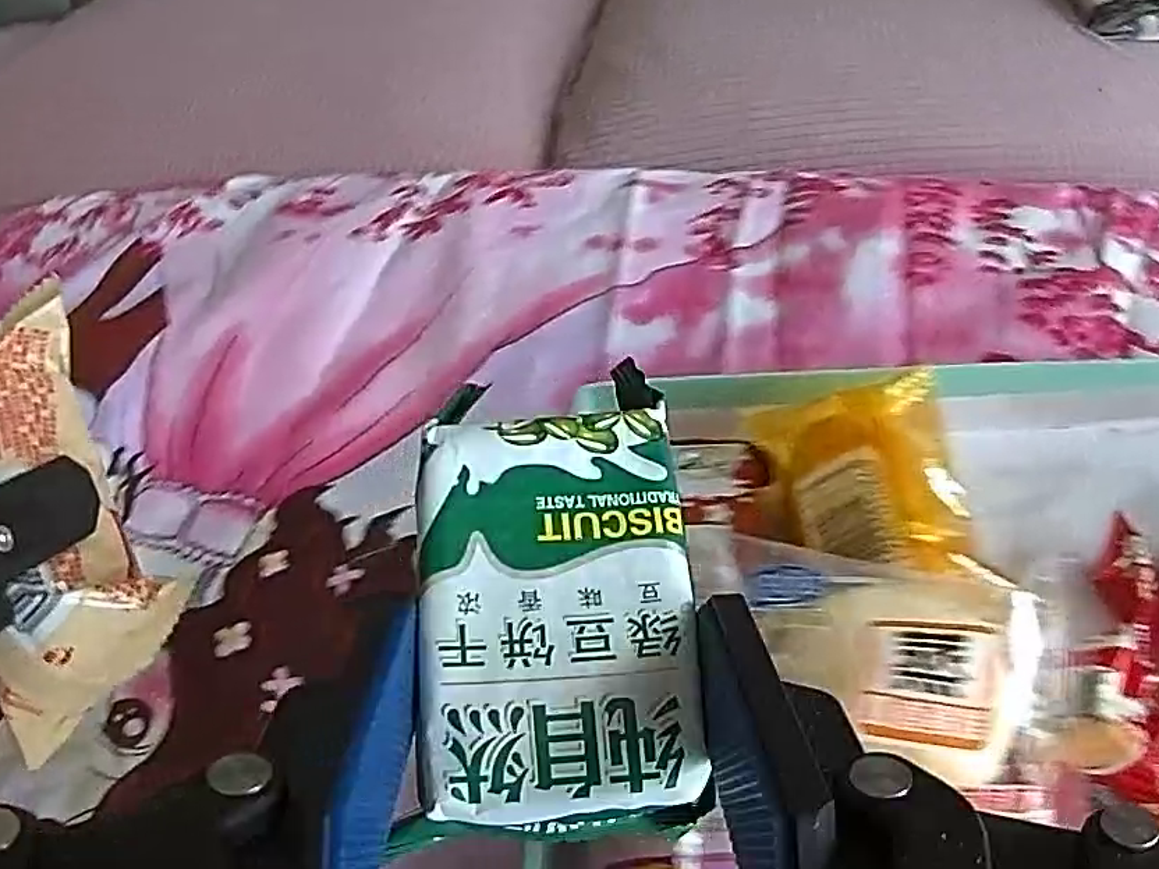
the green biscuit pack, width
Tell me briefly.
1.5 inches
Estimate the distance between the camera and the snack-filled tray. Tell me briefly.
It's roughly 9.9 inches from the lens.
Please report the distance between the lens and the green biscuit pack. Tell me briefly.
Maybe 4.4 inches.
